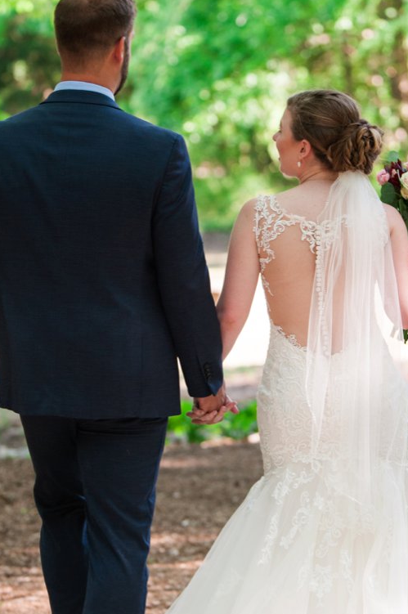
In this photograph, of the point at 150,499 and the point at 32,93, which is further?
the point at 32,93

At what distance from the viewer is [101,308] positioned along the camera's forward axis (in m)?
7.54

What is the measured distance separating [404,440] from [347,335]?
0.36 m

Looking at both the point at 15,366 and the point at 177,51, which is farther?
the point at 177,51

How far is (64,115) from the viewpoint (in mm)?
7651

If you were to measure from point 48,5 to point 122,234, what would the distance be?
534 inches

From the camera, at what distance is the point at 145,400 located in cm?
753

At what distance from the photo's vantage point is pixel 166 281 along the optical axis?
754 cm

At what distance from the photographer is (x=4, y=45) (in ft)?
224

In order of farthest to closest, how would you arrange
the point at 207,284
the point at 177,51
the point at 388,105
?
the point at 388,105, the point at 177,51, the point at 207,284

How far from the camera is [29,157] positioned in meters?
7.60

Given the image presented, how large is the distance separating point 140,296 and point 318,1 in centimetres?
4198

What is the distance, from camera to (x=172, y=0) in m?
46.9

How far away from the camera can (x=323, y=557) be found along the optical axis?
774 centimetres

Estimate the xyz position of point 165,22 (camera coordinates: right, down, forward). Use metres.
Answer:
(-0.65, -4.80, 46.88)

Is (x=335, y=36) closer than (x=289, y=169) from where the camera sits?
No

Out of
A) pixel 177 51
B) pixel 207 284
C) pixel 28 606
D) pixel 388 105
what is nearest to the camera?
pixel 207 284

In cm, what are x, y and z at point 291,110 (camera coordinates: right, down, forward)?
(25, -57, 801)

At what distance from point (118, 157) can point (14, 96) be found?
6156 cm

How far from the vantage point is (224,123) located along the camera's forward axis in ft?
188

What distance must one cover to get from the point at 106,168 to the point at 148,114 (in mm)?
43749

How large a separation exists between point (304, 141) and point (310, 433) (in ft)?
2.75

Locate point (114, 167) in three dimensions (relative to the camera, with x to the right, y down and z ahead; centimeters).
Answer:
(-24, -38, 748)
